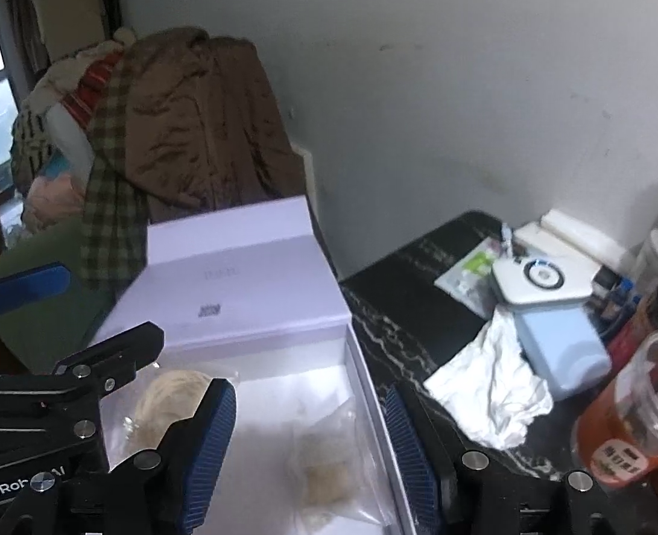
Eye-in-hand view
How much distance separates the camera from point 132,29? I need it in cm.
176.9 cm
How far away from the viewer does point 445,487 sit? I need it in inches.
2.7 in
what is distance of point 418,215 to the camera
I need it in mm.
624 mm
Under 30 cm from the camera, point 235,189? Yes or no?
no
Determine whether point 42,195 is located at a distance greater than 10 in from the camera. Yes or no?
yes
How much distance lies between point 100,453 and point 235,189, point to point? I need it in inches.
27.8 in
